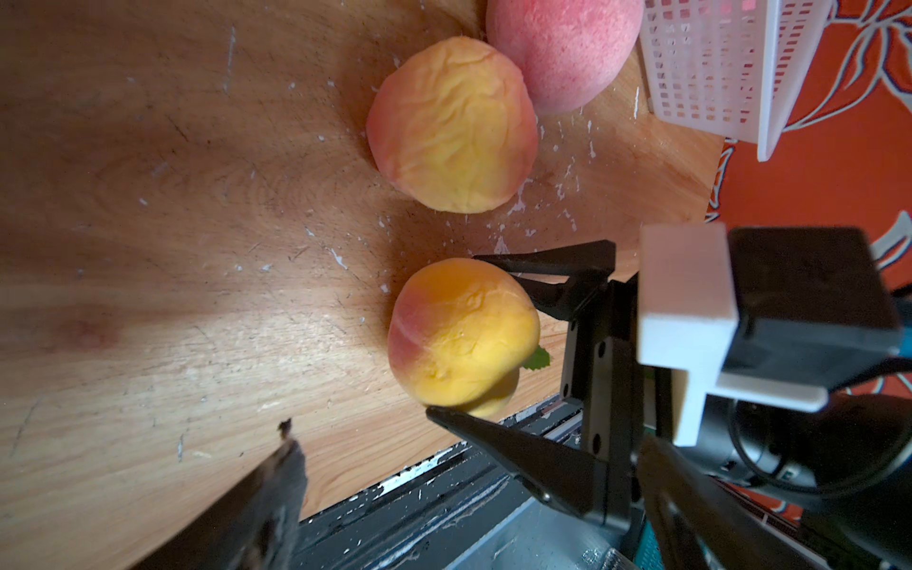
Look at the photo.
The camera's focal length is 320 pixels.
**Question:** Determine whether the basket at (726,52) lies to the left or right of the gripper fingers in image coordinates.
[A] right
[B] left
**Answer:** A

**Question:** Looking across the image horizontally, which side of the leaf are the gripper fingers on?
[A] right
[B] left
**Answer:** B

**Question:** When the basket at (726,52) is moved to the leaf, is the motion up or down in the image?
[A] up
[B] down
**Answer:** B

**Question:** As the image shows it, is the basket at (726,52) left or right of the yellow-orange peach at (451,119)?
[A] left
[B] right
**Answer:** B

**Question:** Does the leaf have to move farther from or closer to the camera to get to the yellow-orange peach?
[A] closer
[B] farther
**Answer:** A

